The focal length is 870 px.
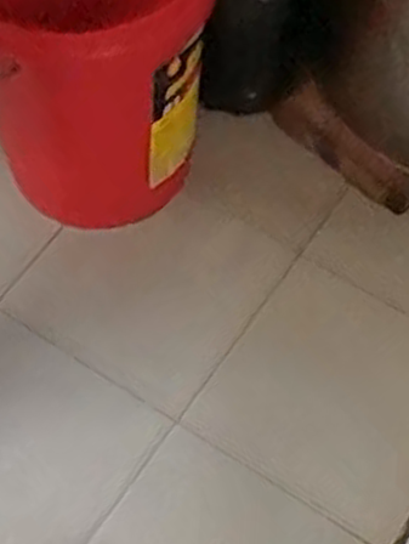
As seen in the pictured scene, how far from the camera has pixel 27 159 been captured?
1257 mm

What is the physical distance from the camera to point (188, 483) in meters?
1.09

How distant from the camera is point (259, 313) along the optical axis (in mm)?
1250

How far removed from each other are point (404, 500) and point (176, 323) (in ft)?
1.30

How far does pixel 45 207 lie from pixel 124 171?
16.9 centimetres

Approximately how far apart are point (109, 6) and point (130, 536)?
2.167 ft

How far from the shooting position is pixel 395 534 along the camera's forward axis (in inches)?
41.50

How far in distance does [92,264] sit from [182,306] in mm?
156

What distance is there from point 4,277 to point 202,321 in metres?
0.30

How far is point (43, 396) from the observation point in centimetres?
114.8

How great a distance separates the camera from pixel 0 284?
4.160 feet

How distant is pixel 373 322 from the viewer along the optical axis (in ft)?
3.99

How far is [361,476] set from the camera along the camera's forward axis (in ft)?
3.58

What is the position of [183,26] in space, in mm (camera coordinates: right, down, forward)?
(-27, -293, 1099)

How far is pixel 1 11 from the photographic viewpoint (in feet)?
3.19

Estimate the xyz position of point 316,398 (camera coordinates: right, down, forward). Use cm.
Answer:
(14.7, 16.9, 115.5)

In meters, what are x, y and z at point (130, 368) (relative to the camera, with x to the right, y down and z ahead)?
(-0.101, 0.132, 1.181)

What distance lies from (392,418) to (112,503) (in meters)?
0.38
